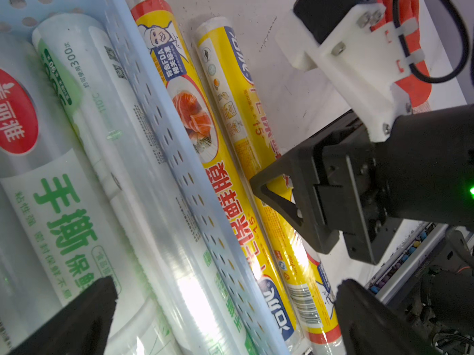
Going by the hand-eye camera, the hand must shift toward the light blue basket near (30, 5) up.
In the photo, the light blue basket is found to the left of the gripper.
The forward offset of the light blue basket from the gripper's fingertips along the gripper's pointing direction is 10.6cm.
